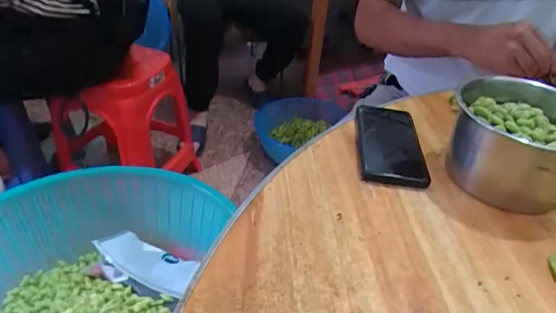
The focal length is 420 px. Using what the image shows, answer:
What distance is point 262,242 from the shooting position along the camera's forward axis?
0.38m

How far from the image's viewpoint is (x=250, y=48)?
240.1 centimetres

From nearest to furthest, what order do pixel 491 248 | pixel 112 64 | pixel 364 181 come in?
pixel 491 248
pixel 364 181
pixel 112 64

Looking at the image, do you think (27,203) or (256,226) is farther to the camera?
(27,203)

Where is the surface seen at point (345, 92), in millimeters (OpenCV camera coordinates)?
(301, -283, 1855)

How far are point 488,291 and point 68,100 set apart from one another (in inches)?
45.39

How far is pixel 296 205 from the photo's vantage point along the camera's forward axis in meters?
0.42

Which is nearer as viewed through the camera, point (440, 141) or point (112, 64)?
point (440, 141)

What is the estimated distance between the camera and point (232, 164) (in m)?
1.64

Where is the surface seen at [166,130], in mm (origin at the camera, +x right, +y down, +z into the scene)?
(-435, -103, 1671)

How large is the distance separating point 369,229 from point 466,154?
15.2 centimetres

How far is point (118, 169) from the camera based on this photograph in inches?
26.37

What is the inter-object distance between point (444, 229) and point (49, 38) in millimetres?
1072

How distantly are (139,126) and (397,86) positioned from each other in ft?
2.64

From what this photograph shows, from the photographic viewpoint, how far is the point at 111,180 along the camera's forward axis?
67.6cm

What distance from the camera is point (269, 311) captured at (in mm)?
322

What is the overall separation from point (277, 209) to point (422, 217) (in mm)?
147

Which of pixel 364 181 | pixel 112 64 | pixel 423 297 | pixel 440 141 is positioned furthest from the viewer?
pixel 112 64

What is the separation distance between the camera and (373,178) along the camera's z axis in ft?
1.48

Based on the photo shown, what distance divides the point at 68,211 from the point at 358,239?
1.572 ft

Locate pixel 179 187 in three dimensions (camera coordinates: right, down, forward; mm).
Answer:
(-151, 48, 658)

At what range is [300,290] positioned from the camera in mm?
339

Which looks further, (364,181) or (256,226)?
(364,181)
